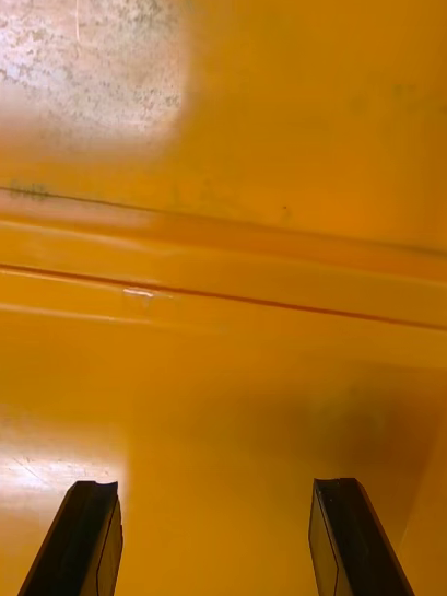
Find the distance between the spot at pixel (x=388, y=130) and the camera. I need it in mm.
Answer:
Maybe 194 mm.
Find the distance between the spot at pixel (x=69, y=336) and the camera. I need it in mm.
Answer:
Maybe 214 mm.
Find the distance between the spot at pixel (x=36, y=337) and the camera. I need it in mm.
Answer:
Maybe 214 mm.
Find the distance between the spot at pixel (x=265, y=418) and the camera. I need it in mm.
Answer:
Maybe 229 mm.
